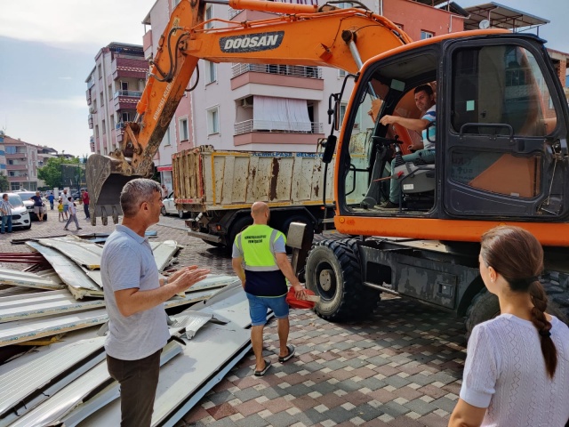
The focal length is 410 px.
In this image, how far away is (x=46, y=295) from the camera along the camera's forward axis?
519 centimetres

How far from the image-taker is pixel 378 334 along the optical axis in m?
5.00

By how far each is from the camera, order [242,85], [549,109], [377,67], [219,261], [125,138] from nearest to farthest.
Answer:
[549,109]
[377,67]
[125,138]
[219,261]
[242,85]

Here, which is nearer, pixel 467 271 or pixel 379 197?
pixel 467 271

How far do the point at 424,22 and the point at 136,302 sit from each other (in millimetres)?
24888

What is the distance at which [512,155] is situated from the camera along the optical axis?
135 inches

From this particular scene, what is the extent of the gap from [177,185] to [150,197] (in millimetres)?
8564

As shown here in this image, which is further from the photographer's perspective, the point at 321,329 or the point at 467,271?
the point at 321,329

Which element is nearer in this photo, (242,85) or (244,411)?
(244,411)

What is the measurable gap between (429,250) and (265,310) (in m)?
1.87

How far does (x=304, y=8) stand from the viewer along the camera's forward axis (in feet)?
18.4

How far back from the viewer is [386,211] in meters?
4.46

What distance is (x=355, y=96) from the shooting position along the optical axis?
15.7ft

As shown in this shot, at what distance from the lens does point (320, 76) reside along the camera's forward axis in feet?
69.2

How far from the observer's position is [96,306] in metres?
4.96

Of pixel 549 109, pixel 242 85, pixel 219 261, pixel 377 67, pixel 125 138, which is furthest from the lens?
pixel 242 85

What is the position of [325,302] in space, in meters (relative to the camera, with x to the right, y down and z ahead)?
(0.56, 1.20, 5.62)

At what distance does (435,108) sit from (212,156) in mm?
6259

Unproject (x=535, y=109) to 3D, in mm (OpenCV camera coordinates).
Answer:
(2067, -853, 3395)

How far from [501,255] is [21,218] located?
66.9 feet

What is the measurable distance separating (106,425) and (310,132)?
19237 millimetres

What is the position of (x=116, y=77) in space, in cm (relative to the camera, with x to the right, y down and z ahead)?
(-1650, -1327, 4038)

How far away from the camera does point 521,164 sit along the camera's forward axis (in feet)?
11.2
